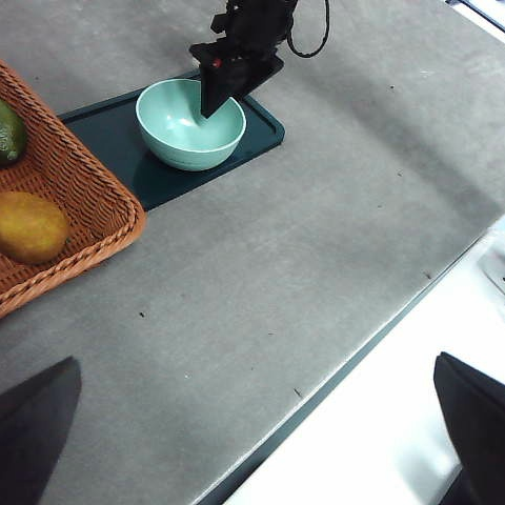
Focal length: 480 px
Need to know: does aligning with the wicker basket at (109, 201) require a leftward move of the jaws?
Yes.
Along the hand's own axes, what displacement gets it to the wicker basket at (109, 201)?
Left 13.8 cm, down 3.8 cm, forward 32.3 cm.
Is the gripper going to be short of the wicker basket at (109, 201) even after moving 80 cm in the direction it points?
No.
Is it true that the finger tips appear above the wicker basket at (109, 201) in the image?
No.
